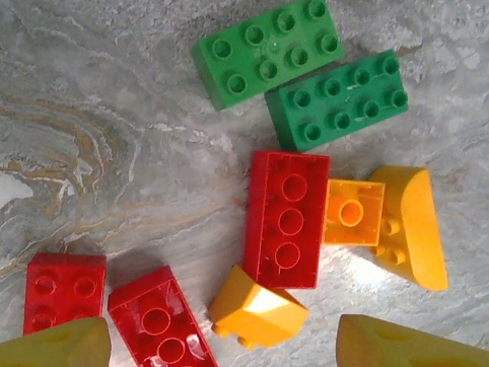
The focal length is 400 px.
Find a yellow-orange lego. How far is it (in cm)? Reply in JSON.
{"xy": [264, 315], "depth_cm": 17.7}
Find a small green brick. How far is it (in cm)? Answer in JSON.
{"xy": [243, 61], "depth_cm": 17.5}
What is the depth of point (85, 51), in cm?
17.8
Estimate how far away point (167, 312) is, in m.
0.18
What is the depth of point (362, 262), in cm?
22.2
